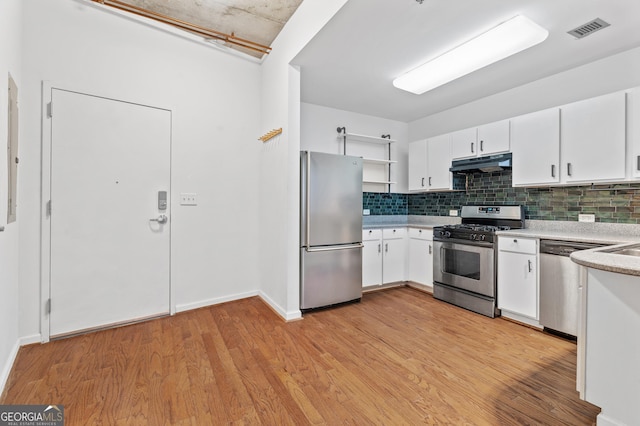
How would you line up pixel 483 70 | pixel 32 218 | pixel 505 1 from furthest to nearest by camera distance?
pixel 483 70, pixel 32 218, pixel 505 1

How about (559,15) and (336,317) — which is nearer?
(559,15)

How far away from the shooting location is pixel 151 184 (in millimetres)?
2867

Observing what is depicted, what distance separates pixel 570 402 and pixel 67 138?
417cm

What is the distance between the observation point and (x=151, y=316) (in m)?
2.88

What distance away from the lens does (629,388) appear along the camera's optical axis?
1.32 m

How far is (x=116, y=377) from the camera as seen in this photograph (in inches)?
75.2

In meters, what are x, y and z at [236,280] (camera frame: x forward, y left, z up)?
(3.43, 1.01, -0.82)

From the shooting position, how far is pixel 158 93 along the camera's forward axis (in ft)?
9.56

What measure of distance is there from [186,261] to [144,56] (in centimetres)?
214

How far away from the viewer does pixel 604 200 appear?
2.73 meters

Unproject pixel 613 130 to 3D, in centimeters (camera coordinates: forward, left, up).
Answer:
(247, -256, 72)

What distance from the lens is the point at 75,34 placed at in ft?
8.24

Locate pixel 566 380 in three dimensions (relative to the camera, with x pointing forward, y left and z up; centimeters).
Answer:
(188, -164, -111)

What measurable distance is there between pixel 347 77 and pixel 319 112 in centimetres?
93

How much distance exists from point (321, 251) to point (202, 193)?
1.48 m

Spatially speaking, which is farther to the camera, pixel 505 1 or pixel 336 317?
pixel 336 317

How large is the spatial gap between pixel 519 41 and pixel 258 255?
3.33 meters

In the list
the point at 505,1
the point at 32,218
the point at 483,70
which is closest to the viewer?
the point at 505,1

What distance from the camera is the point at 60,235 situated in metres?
2.47

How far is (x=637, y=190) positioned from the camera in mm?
2559

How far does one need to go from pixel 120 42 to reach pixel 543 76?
14.3ft

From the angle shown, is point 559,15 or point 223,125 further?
point 223,125
